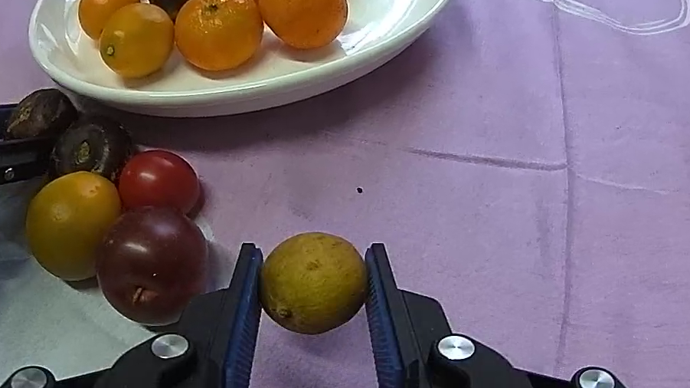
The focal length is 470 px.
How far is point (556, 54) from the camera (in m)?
0.233
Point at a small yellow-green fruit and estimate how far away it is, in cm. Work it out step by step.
Pixel: (312, 282)
Endpoints: (313, 231), (313, 334)
Span in the image = 334 − 231 = 103 px
True span ≈ 2.5 cm
Distance from the camera = focal length × true span ÷ span in the image = 470 × 2.5 ÷ 103 = 11.4 cm
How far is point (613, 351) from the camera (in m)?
0.126
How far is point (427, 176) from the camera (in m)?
0.187
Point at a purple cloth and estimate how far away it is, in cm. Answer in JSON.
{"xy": [657, 154], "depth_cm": 17.8}
